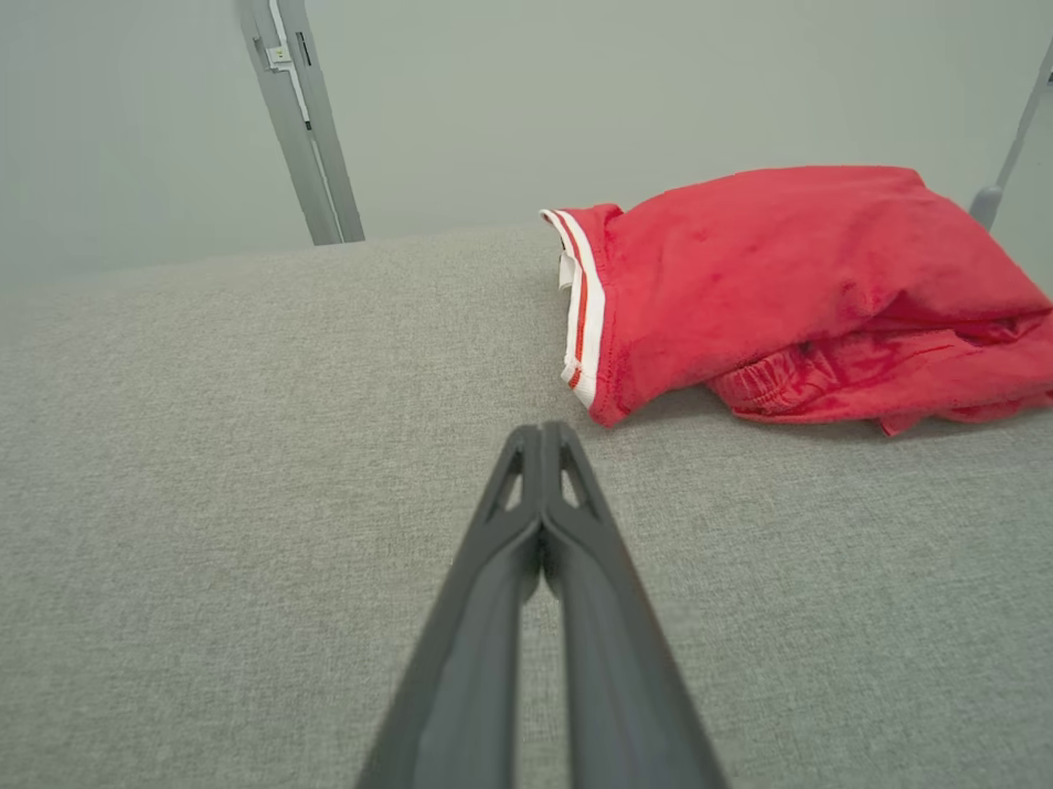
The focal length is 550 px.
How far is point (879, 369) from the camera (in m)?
0.239
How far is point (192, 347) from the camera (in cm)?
32.1
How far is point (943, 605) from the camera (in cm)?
17.8
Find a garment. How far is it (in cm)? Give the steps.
Location: (810, 288)
Edge pixels: (568, 323), (1037, 285)
Apparent size = √((1037 - 568)² + (323 - 285)²) = 471 px
True size ≈ 21.1 cm
Distance from the camera = focal length · true size / apparent size = 550 · 21.1 / 471 = 24.6 cm
